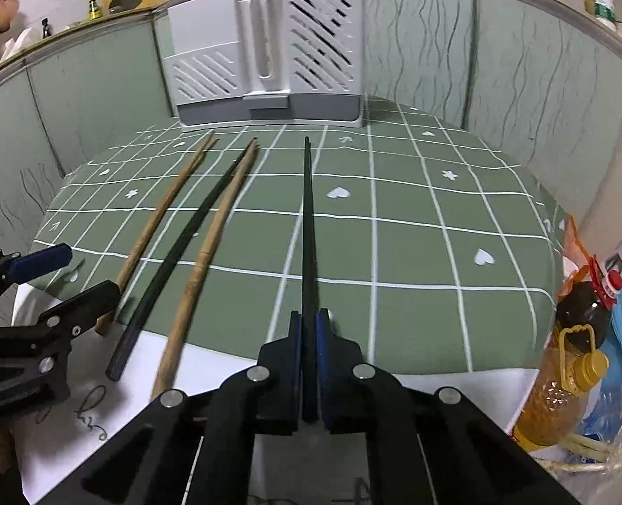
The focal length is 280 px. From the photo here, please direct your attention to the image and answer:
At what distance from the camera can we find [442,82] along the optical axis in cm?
46.8

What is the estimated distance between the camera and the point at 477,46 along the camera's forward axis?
0.365 meters

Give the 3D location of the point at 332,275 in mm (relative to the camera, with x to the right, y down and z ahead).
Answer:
(11, 13, 150)

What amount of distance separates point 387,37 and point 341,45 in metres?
0.357

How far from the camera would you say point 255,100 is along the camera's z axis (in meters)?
0.281

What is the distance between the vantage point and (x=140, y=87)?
64.5cm

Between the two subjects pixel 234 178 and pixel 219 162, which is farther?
pixel 219 162

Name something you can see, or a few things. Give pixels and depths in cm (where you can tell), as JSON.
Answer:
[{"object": "oil bottle", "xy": [570, 371]}, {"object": "grey-white utensil holder", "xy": [264, 56], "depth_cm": 25.1}]

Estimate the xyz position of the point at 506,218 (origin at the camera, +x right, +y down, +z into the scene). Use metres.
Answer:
(0.153, -0.027, 0.176)

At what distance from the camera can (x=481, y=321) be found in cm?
12.2

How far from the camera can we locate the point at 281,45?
23.6 centimetres

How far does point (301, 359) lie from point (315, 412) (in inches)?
1.08

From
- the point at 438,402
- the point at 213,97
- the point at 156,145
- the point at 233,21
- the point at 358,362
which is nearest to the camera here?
the point at 438,402

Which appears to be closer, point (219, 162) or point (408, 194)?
point (408, 194)

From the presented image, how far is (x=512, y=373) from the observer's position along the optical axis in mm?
100

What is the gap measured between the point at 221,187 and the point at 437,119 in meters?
0.308

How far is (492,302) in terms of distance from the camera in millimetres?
129

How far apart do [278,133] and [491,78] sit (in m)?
0.485
